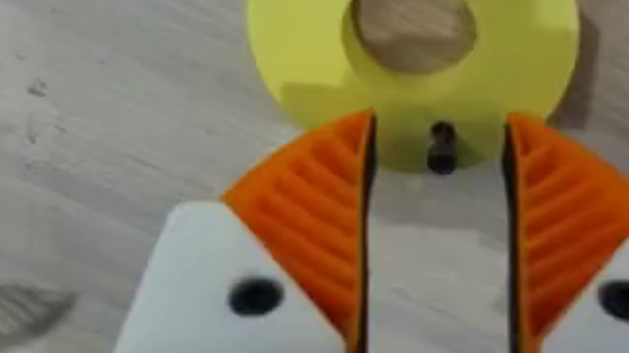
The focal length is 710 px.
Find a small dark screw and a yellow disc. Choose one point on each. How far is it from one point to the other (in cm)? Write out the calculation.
Small dark screw: at (445, 146), depth ≈ 20.7 cm
Yellow disc: at (416, 12), depth ≈ 20.3 cm
Offset in the image plane ≈ 4.0 cm
Depth offset = 20.7 - 20.3 = 0.4 cm
Straight-line distance = √(offset in the image plane² + depth offset²) = √(4.0² + 0.4²) = 4.0 cm
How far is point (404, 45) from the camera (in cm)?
20.8
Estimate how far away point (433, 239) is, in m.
0.25
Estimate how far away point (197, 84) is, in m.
0.23
